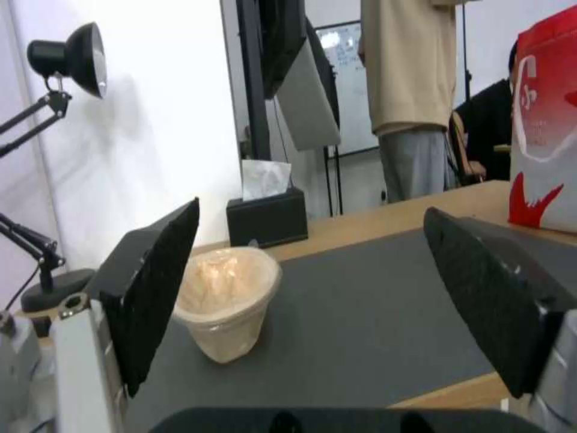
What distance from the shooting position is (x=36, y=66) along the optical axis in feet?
2.052

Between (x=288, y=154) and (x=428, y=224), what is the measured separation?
9.811 ft

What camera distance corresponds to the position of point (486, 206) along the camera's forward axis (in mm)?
748

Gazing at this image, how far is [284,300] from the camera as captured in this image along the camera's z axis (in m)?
0.484

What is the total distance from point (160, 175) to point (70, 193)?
25.4 cm

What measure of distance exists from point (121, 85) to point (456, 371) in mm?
914

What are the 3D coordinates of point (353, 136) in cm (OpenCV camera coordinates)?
(64.8, -59.8, 293.5)

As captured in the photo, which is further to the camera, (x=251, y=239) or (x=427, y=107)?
(x=427, y=107)

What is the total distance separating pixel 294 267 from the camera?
594 mm

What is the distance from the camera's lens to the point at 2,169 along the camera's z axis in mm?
765

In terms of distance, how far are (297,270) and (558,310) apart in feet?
1.689

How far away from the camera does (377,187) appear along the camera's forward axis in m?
3.163

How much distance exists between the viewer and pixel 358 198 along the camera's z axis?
3150 mm

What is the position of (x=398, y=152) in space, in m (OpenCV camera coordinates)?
(0.498, -0.217, 1.326)

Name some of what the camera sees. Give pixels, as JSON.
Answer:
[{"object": "bowl", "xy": [225, 300]}]

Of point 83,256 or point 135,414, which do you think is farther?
point 83,256

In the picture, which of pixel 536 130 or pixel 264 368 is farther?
pixel 536 130

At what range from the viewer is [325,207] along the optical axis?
126.12 inches
